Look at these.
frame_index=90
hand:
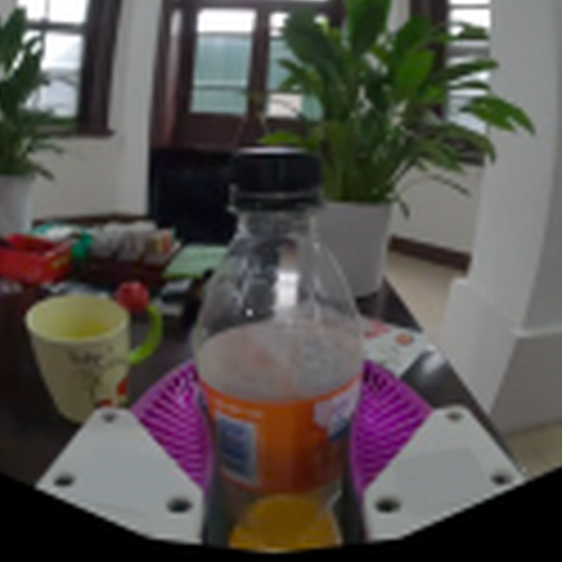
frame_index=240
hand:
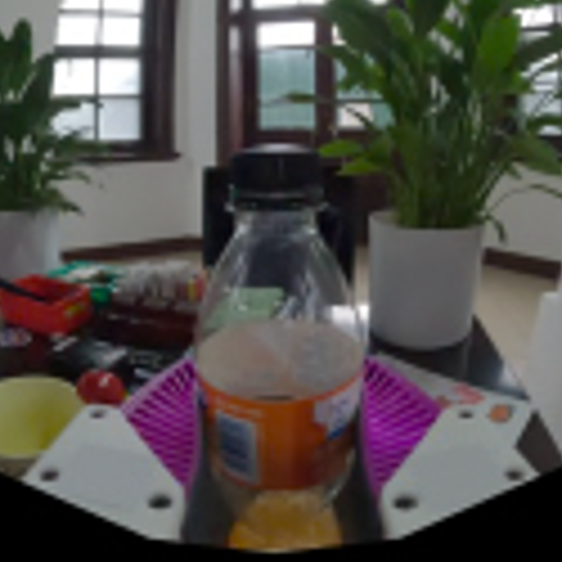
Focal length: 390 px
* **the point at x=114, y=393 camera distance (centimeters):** 23.0
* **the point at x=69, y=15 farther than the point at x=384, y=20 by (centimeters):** 211.5
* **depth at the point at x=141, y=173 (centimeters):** 318.7
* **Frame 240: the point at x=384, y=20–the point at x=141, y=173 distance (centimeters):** 313.7
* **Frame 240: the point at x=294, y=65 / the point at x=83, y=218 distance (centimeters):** 238.8
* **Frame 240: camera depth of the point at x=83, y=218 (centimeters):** 298.0
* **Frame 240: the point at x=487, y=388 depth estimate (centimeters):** 37.8
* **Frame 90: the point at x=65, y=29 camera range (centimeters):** 266.2
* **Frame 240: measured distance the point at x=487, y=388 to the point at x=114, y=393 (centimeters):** 36.3
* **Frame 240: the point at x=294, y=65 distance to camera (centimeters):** 329.0
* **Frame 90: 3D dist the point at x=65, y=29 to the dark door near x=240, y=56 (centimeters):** 177.4
